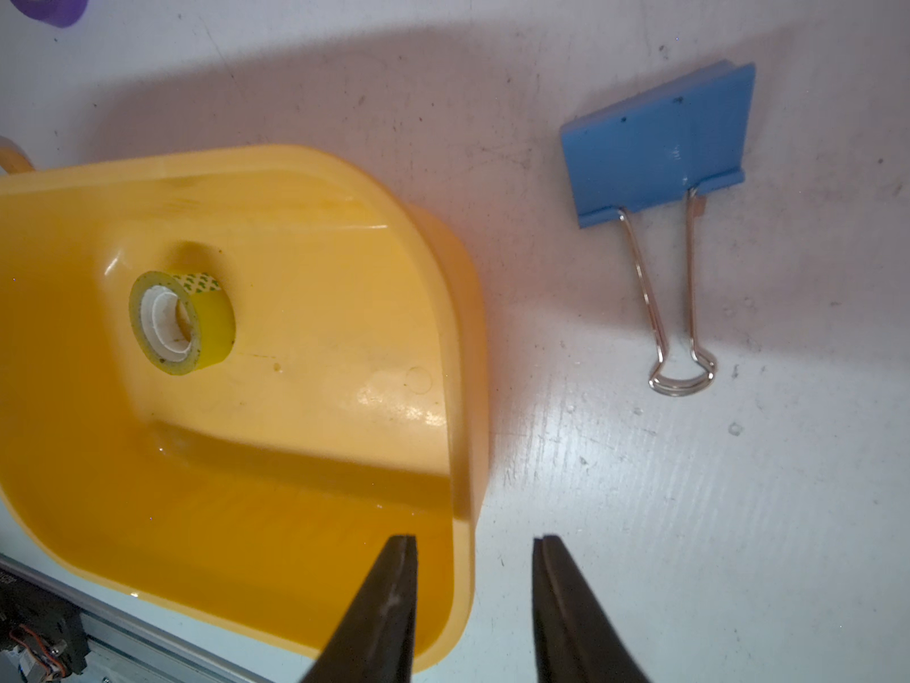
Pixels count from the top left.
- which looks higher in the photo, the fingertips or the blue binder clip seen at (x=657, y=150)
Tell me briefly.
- In the photo, the blue binder clip seen at (x=657, y=150) appears higher than the fingertips.
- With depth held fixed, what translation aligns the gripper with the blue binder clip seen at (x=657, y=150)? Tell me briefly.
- 5.0 cm right and 8.4 cm up, roughly.
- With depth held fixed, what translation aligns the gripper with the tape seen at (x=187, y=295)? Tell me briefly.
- 14.2 cm left and 2.6 cm up, roughly.
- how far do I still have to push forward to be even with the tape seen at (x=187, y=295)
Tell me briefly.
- 10.6 cm forward.
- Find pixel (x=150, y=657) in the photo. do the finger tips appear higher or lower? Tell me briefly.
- In the photo, the finger tips appear higher than pixel (x=150, y=657).
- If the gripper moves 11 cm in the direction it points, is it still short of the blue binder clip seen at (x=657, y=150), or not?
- No
